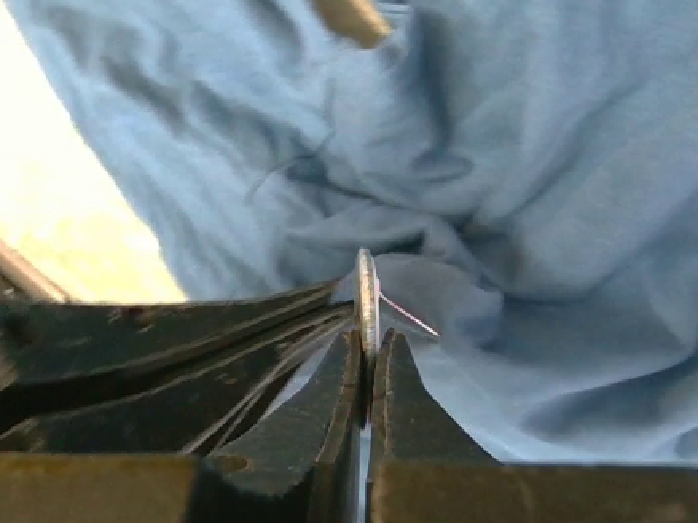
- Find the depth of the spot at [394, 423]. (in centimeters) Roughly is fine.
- ~9 cm.
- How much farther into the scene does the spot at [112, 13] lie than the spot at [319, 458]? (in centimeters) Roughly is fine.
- ~18 cm.
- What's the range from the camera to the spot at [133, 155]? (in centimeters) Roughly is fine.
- ~29 cm.
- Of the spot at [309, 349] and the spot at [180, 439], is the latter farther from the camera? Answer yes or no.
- No.
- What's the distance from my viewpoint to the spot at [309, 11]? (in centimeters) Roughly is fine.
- ~19 cm.
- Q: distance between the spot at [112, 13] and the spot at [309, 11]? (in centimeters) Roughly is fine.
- ~11 cm.
